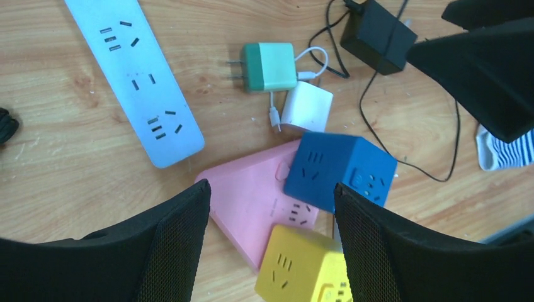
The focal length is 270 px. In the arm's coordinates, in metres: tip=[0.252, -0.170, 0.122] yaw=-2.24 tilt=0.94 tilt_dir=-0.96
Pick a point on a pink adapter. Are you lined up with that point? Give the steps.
Pink adapter: pixel (250, 206)
Spot straight below the gripper: (239, 177)
Gap right in the picture ≈ 0.011 m
Gap up in the picture ≈ -0.023 m
Picture right, in the arm's axes = (cos(yaw), sin(yaw)) = (cos(-2.24), sin(-2.24)) = (-0.620, -0.784)
Picture up, in the arm's axes = (-sin(yaw), cos(yaw)) = (0.784, -0.620)
Move = gap right * picture right + gap up * picture up = 0.011 * (-0.620, -0.784) + (-0.023) * (0.784, -0.620) = (-0.025, 0.006) m
Target = tip + move = (0.252, -0.170) + (-0.025, 0.006) = (0.227, -0.164) m
Distance to move = sqrt((-0.025)^2 + 0.006^2) = 0.026 m
Lined up (within 0.02 m)? 0.026 >= 0.02, so no
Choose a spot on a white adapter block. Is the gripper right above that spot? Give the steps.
White adapter block: pixel (114, 26)
Spot straight below the gripper: (239, 177)
Gap right in the picture ≈ -0.091 m
Gap up in the picture ≈ 0.107 m
Picture right, in the arm's axes = (cos(yaw), sin(yaw)) = (cos(-2.24), sin(-2.24)) = (-0.620, -0.784)
Picture up, in the arm's axes = (-sin(yaw), cos(yaw)) = (0.784, -0.620)
Move = gap right * picture right + gap up * picture up = -0.091 * (-0.620, -0.784) + 0.107 * (0.784, -0.620) = (0.140, 0.005) m
Target = tip + move = (0.252, -0.170) + (0.140, 0.005) = (0.392, -0.165) m
Distance to move = sqrt(0.140^2 + 0.005^2) = 0.140 m
Lined up (within 0.02 m)? 0.140 >= 0.02, so no
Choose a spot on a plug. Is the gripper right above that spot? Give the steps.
Plug: pixel (371, 22)
Spot straight below the gripper: (239, 177)
Gap right in the picture ≈ 0.135 m
Gap up in the picture ≈ 0.152 m
Picture right, in the arm's axes = (cos(yaw), sin(yaw)) = (cos(-2.24), sin(-2.24)) = (-0.620, -0.784)
Picture up, in the arm's axes = (-sin(yaw), cos(yaw)) = (0.784, -0.620)
Move = gap right * picture right + gap up * picture up = 0.135 * (-0.620, -0.784) + 0.152 * (0.784, -0.620) = (0.035, -0.200) m
Target = tip + move = (0.252, -0.170) + (0.035, -0.200) = (0.287, -0.370) m
Distance to move = sqrt(0.035^2 + (-0.200)^2) = 0.203 m
Lined up (within 0.02 m)? 0.203 >= 0.02, so no
